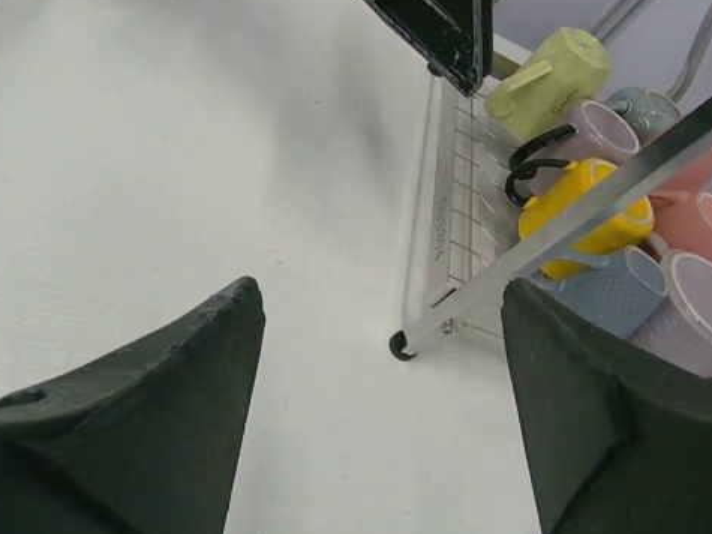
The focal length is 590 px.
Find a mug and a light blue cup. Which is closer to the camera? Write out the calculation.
Mug: pixel (568, 68), depth ≈ 56.7 cm
Light blue cup: pixel (621, 287), depth ≈ 42.7 cm
Depths: 42.7 < 56.7
Closer to the camera: light blue cup
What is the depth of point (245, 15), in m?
0.59
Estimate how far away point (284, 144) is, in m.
0.52
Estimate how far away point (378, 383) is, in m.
0.43
